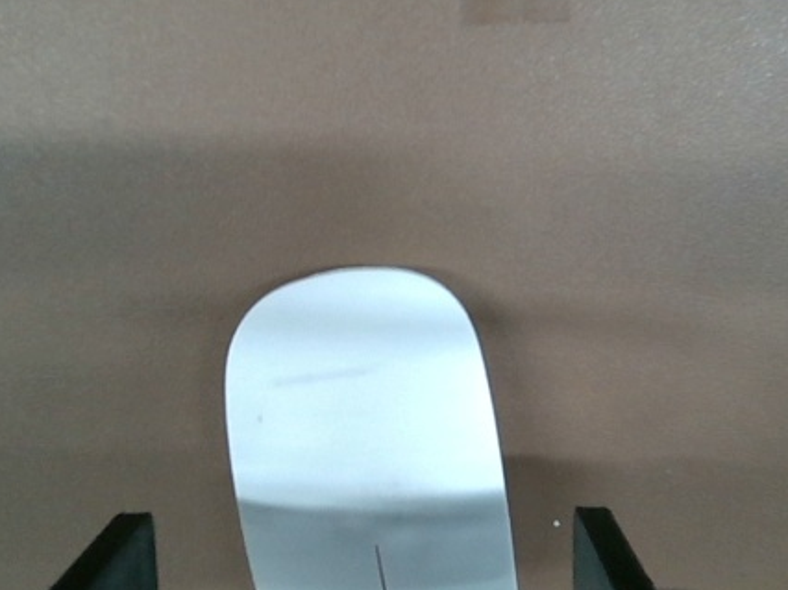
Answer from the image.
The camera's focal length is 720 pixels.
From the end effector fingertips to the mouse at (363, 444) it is 1.9 cm.
